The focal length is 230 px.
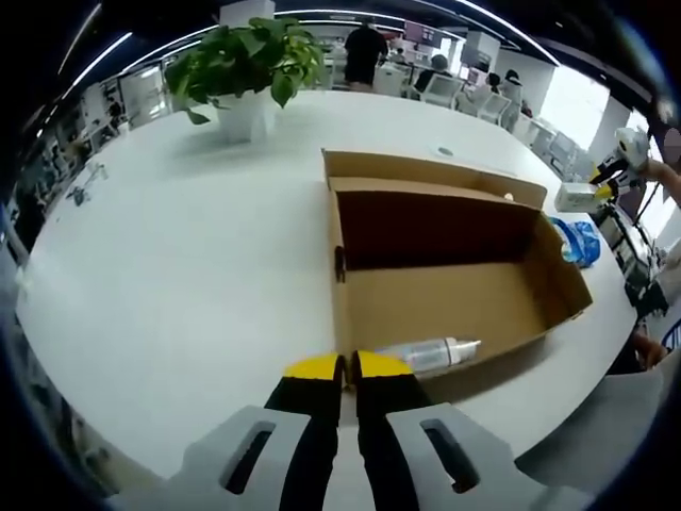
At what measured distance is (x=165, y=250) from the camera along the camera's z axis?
0.238 meters

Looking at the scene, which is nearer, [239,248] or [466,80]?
[239,248]

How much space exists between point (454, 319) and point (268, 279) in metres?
0.206

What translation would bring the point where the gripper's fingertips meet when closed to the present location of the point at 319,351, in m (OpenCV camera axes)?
(-0.024, 0.040, 0.067)

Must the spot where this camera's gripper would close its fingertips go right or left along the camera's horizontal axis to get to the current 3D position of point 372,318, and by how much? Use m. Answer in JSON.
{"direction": "right", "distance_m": 0.026}

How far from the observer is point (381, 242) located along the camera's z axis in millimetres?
239

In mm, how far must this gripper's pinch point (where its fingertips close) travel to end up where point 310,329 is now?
89

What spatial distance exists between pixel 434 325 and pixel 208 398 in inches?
9.28

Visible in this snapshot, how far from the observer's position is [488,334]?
20.5cm

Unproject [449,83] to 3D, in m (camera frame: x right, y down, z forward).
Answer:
(1.146, -1.933, 1.825)

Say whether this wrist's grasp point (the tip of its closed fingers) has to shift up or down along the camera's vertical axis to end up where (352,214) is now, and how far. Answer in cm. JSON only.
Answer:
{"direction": "up", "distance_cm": 8.6}

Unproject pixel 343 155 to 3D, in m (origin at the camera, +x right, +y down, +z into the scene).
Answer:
(-0.009, -0.146, 0.316)

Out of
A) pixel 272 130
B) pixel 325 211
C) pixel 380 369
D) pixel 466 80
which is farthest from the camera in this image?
pixel 466 80

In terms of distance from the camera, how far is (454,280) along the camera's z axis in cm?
24.8

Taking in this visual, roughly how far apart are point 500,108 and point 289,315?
11.353ft

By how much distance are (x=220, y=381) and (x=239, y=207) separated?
23.7 centimetres

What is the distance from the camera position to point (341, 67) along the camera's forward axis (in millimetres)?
2086

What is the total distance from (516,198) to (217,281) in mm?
439

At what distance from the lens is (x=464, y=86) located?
2319mm

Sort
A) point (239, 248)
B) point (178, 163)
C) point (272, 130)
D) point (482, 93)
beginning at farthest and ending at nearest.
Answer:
point (482, 93), point (272, 130), point (178, 163), point (239, 248)

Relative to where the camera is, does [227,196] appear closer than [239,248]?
No

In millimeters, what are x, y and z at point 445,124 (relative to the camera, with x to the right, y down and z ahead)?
(346, -464, 657)

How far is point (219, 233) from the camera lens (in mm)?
265

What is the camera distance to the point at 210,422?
131 mm

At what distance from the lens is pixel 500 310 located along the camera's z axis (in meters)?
0.225

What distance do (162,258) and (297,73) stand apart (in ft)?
1.399

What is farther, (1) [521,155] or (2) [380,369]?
(1) [521,155]
